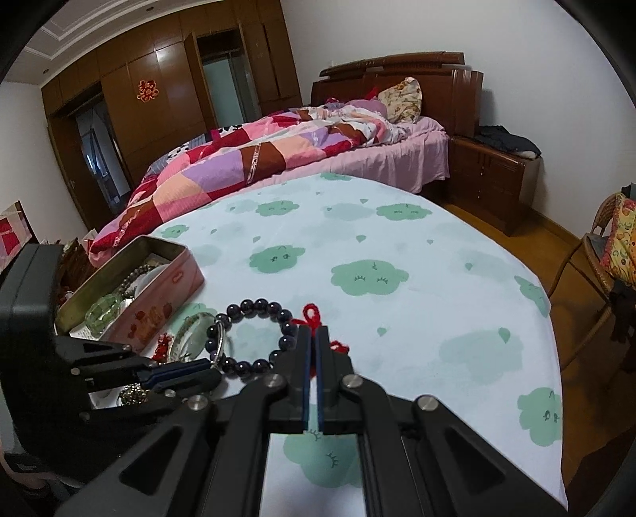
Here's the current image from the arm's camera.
**For the log: distance between the point at (433,257) and the wooden nightstand near (493,179)? A rough figure will do.**
1.27 metres

**Find which of the point at (433,257) and the patchwork quilt near (247,163) lies farther from the camera.**
The patchwork quilt near (247,163)

**Find the distance between the wooden nightstand near (493,179) and the camera. A rough figure will do.**
0.99 metres

